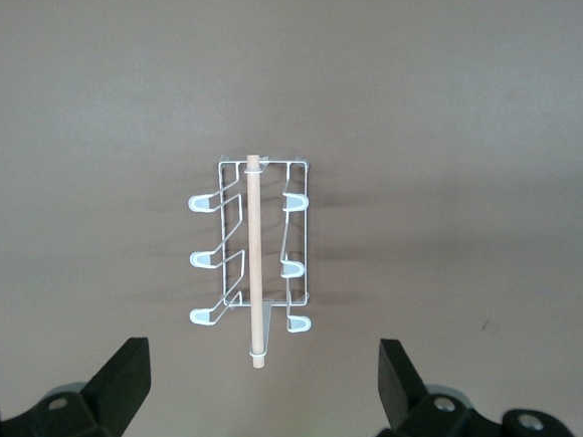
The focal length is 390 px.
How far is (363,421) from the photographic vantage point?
2.215ft

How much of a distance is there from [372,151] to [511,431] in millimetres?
523

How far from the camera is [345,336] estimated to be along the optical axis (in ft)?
2.120

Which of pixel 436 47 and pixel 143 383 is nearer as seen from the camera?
pixel 143 383

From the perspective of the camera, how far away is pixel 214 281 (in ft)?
2.065

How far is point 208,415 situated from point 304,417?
166mm

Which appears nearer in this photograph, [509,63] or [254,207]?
[254,207]

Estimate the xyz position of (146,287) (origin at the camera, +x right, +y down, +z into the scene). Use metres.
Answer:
(-0.236, 0.113, 0.631)

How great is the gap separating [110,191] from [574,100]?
717 millimetres

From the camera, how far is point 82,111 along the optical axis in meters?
0.580

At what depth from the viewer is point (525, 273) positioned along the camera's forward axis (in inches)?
24.66

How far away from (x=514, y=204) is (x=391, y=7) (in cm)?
35.1

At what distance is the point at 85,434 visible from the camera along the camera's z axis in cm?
8.6

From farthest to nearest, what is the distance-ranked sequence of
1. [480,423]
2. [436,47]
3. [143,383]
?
[436,47] > [143,383] > [480,423]

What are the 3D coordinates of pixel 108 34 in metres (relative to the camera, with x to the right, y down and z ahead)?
(-0.268, -0.269, 0.560)

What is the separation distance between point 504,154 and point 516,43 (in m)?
0.159

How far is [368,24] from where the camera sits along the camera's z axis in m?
0.557

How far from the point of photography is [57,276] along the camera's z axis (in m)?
0.628

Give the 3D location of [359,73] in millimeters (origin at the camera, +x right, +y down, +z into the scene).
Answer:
(100, -213, 570)

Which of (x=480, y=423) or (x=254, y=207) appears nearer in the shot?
(x=480, y=423)

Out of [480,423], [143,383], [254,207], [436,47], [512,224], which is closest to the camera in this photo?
[480,423]

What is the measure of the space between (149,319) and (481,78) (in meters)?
0.642

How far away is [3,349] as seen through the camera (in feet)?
2.134
